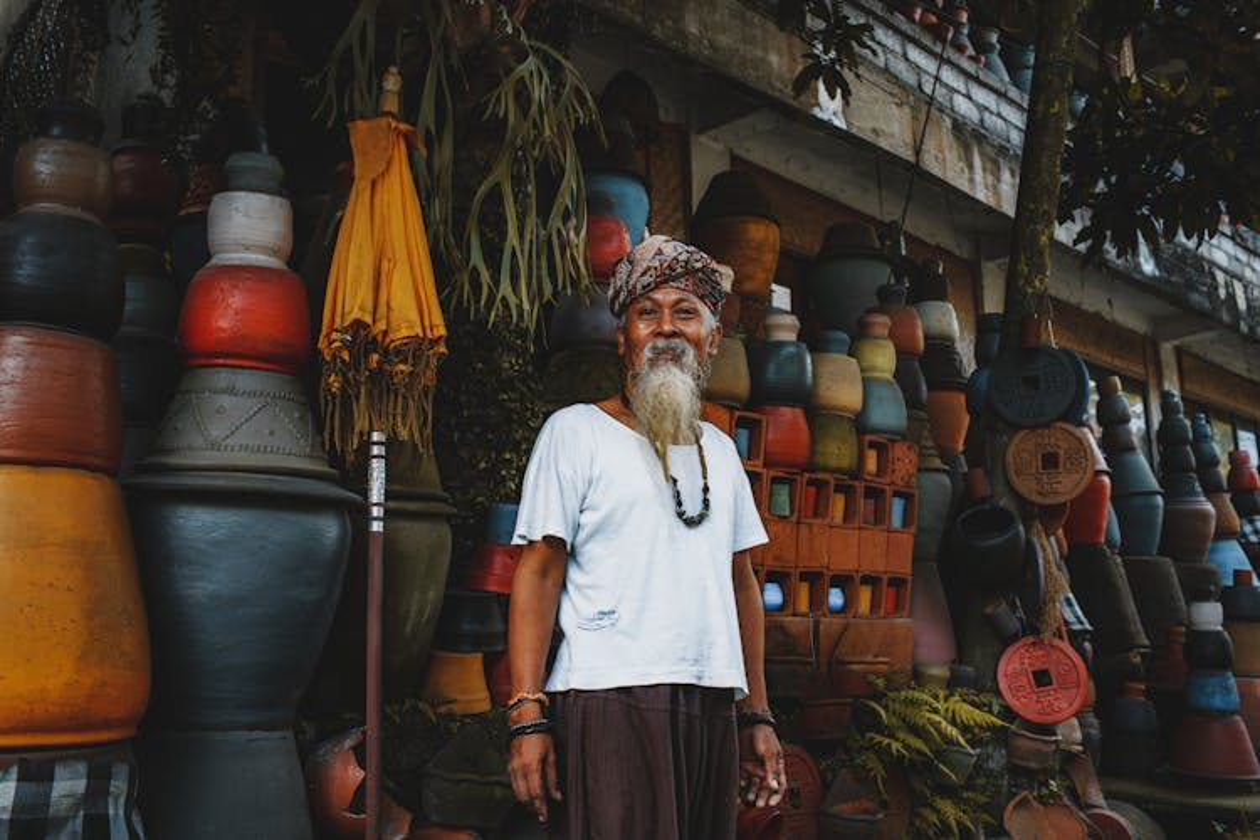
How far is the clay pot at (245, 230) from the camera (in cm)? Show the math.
Endpoints: (207, 229), (293, 229)
Real size ≈ 23.8 cm
Size in the image = 293 - 207 = 86 px
Focal length ≈ 1090 px
Distance = focal length * real size / size in the image = 1090 * 23.8 / 86 = 301.7 cm
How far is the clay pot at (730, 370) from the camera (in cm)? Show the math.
Endpoints: (735, 336), (726, 405)
Real size ≈ 28.0 cm
Size in the image = sqrt((735 - 726)^2 + (405 - 336)^2) = 70 px
Distance = focal length * real size / size in the image = 1090 * 28.0 / 70 = 436.0 cm
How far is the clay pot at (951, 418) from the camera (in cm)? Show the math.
Endpoints: (943, 389), (955, 454)
Real size ≈ 36.2 cm
Size in the image = sqrt((955 - 943)^2 + (454 - 389)^2) = 66 px
Distance = focal length * real size / size in the image = 1090 * 36.2 / 66 = 597.8 cm
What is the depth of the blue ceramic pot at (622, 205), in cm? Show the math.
Endpoints: (632, 175), (632, 246)
Real size ≈ 28.4 cm
Size in the image = 246 - 175 = 71 px
Distance = focal length * real size / size in the image = 1090 * 28.4 / 71 = 436.0 cm
